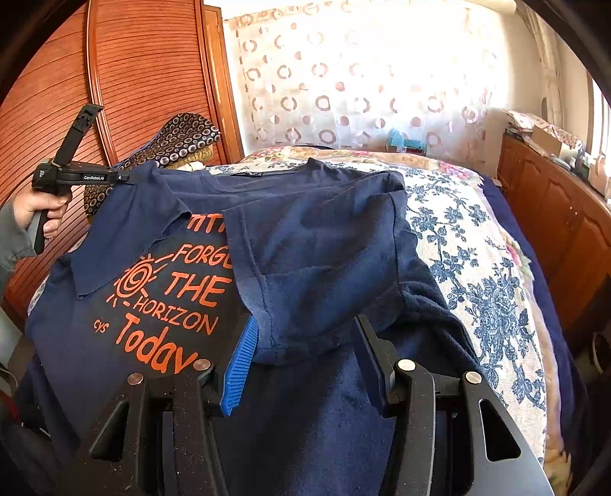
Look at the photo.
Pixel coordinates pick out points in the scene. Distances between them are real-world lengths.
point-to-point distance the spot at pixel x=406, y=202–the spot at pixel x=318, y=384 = 22 cm
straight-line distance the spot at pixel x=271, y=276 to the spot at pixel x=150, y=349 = 12 cm
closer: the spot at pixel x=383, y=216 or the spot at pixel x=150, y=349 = the spot at pixel x=150, y=349
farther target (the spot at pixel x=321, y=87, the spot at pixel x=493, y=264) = the spot at pixel x=321, y=87
